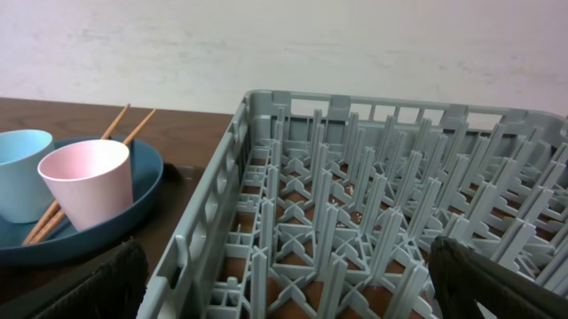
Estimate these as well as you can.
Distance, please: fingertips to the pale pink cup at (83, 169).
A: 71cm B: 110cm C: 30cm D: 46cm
C

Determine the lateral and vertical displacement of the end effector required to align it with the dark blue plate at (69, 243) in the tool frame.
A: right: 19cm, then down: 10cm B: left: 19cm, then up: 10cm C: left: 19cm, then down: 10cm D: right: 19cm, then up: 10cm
C

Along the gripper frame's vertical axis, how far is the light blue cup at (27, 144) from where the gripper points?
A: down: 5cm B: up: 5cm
A

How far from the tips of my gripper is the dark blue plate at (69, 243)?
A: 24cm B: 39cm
A

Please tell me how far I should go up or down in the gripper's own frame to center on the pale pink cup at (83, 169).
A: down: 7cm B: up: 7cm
A

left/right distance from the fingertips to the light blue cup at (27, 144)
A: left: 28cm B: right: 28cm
A

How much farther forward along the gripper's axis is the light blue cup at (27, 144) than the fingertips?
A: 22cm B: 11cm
A

